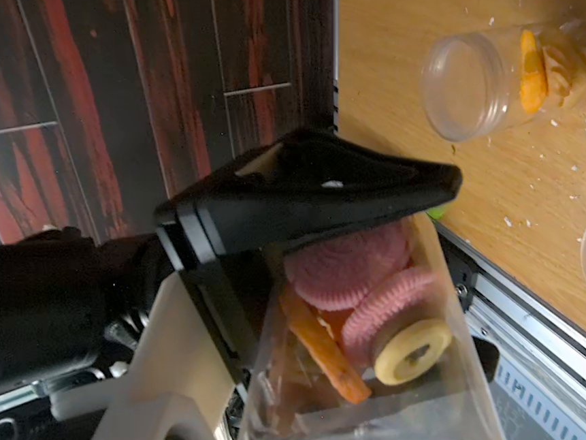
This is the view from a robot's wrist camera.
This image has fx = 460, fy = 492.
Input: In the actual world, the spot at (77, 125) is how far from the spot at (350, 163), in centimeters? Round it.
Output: 58 cm
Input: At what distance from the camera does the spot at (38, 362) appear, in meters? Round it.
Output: 0.19 m
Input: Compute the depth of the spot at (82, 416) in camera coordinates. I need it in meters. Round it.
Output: 0.13 m
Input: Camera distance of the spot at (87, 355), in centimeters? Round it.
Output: 21 cm
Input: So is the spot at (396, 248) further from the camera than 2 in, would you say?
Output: yes
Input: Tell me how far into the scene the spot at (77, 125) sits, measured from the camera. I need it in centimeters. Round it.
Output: 66 cm
